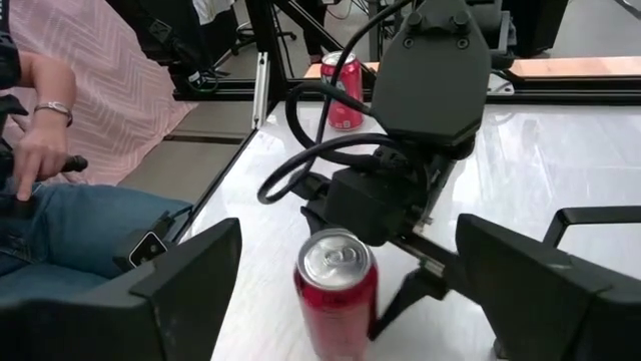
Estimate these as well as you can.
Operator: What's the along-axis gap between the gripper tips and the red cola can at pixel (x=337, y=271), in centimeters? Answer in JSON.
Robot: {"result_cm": 8.1}
